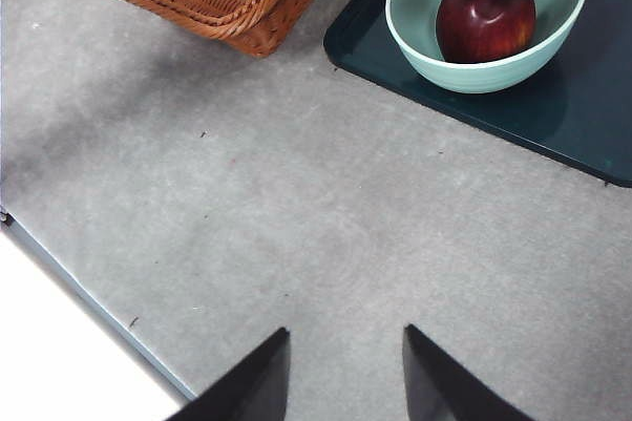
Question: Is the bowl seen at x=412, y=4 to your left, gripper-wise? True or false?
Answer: false

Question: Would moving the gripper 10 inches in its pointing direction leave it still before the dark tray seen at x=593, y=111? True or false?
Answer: false

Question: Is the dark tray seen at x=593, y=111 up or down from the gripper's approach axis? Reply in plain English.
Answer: To aim directly at the dark tray seen at x=593, y=111, the end effector must shift, in its own frame, up.

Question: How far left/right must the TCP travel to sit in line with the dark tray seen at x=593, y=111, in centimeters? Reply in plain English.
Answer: The horizontal offset in the image from the tool tip to the dark tray seen at x=593, y=111 is 15.8 centimeters right.

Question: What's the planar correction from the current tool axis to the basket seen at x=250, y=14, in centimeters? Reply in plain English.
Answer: To center the basket seen at x=250, y=14 on the tool axis, the gripper moves 6.8 centimeters left and 9.2 centimeters up.

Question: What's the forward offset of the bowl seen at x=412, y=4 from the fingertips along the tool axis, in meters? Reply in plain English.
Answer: Along the tool axis, the bowl seen at x=412, y=4 sits beyond the tool tip by 0.259 meters.

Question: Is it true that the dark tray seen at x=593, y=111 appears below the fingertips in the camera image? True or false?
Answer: False.

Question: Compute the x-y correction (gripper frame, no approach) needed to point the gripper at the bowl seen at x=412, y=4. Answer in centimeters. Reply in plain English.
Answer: To center the bowl seen at x=412, y=4 on the tool axis, the gripper moves 4.6 centimeters right and 9.8 centimeters up.

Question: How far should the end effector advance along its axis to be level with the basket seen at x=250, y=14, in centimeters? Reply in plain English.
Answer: Counting only the direction the gripper points, the basket seen at x=250, y=14 is ahead of the jaw tips by 27.0 centimeters.

